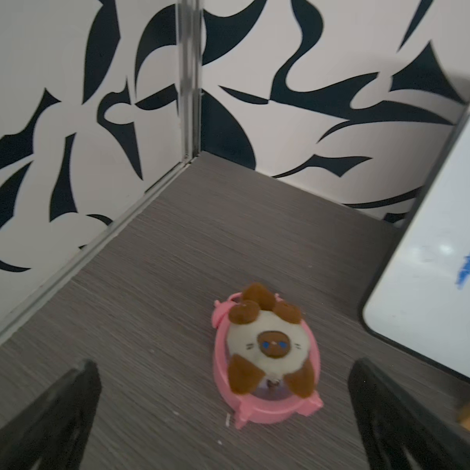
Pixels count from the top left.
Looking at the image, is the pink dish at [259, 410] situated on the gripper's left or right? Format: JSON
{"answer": "right"}
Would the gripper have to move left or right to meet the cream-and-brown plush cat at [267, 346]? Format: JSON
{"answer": "right"}
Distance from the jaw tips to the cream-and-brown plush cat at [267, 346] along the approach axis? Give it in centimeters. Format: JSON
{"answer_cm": 10.0}
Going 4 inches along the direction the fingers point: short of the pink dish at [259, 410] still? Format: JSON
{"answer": false}
